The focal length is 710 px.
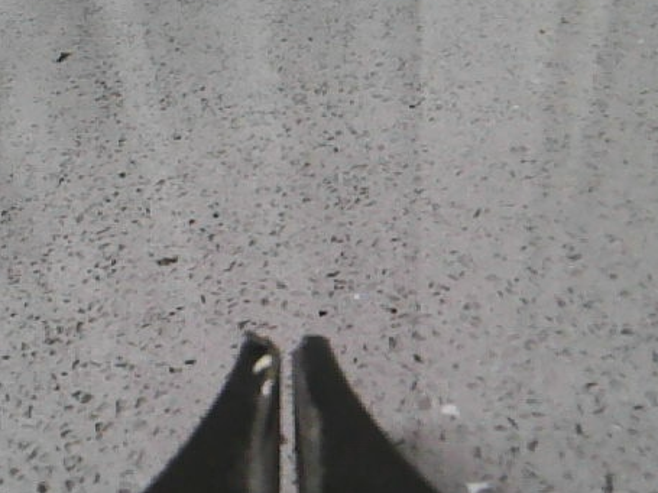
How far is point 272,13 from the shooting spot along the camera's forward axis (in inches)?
12.75

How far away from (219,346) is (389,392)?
0.043 meters

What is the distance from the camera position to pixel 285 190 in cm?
22.0

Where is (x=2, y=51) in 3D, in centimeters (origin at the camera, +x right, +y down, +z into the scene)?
(-15.2, -9.1, 31.7)

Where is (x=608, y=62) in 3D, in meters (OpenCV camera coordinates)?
(0.102, -0.068, 0.264)

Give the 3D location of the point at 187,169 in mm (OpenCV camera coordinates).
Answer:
(-47, -26, 233)

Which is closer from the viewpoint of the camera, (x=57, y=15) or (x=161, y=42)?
(x=161, y=42)

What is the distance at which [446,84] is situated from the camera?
0.858 ft

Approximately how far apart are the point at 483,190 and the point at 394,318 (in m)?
0.057

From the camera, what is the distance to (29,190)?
23.0 centimetres

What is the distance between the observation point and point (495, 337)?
17.2cm

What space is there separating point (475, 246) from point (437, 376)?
45 millimetres

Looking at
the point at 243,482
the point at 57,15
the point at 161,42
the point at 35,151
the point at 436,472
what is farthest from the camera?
the point at 57,15

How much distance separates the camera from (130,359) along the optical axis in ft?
0.570

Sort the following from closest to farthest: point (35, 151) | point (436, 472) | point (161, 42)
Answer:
1. point (436, 472)
2. point (35, 151)
3. point (161, 42)

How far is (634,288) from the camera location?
18.1cm

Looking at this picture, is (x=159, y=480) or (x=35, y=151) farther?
(x=35, y=151)

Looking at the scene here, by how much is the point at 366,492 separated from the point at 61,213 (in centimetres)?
17.4

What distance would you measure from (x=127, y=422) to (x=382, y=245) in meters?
0.082

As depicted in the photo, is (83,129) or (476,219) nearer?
(476,219)

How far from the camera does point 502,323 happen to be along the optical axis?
0.574 ft

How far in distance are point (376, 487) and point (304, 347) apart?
0.120 feet

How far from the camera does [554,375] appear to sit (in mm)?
163
